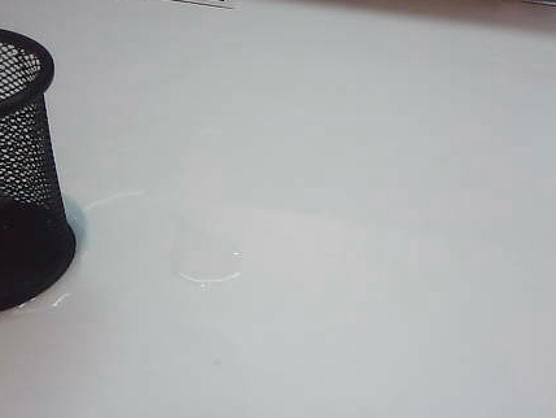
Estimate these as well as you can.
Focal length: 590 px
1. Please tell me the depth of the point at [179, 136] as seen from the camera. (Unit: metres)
0.402 m
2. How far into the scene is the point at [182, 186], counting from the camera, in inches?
14.1 in
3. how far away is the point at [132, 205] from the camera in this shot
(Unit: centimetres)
33.8 cm
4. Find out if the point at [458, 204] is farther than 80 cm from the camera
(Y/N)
N
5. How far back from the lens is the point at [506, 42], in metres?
0.603 m
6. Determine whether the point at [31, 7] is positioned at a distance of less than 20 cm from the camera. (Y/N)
N
